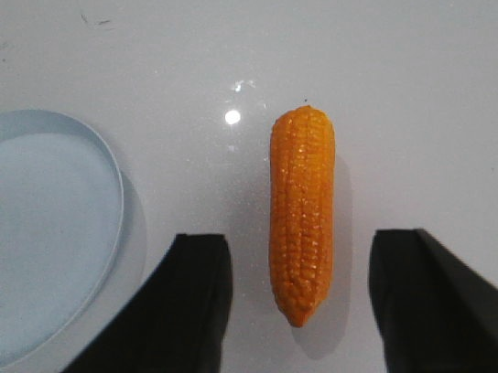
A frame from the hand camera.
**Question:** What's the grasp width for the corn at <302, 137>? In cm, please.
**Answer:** ~3.7 centimeters

